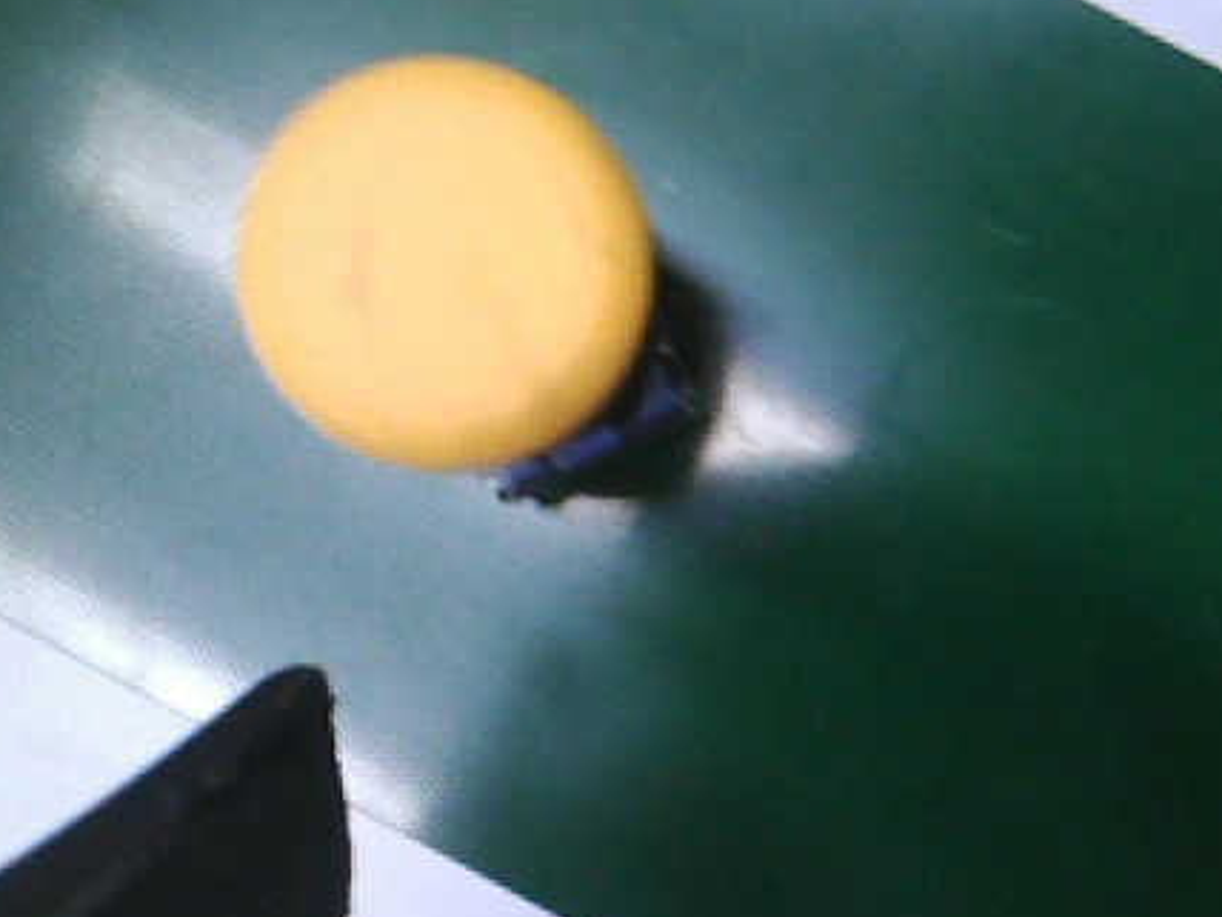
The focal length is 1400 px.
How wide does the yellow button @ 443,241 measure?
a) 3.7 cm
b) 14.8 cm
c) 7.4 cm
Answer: a
